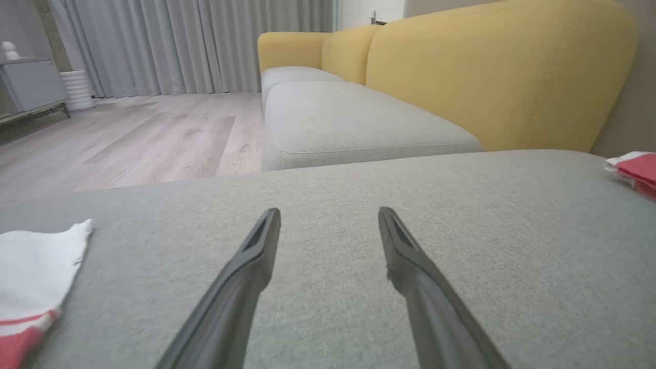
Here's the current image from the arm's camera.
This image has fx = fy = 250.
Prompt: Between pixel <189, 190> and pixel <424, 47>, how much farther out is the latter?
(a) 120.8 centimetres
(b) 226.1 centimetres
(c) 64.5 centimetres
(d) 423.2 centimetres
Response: (c)

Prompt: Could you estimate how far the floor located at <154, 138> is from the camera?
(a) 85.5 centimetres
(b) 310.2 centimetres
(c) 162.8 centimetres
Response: (c)

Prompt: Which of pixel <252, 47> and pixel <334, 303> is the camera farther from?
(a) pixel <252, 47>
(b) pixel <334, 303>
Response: (a)

